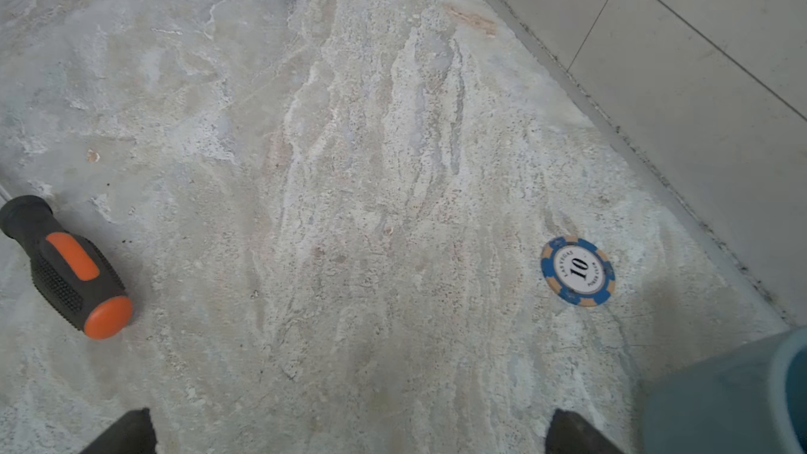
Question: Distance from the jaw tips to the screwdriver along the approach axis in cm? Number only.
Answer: 8.9

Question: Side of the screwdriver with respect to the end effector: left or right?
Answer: left

